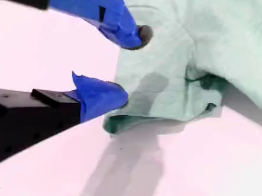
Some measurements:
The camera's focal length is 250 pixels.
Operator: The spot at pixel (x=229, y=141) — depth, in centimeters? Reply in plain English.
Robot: In this image, the depth of the spot at pixel (x=229, y=141) is roughly 14.1 centimeters.
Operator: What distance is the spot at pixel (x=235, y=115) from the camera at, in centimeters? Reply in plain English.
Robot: The distance between the lens and the spot at pixel (x=235, y=115) is 14.7 centimeters.
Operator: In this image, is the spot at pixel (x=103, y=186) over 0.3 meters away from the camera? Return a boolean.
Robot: false
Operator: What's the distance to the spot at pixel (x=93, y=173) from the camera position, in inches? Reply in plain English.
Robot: The distance between the lens and the spot at pixel (x=93, y=173) is 7.4 inches.
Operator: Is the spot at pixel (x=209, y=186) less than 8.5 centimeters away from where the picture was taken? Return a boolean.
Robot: false
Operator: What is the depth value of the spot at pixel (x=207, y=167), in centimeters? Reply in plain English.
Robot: The depth of the spot at pixel (x=207, y=167) is 14.0 centimeters.
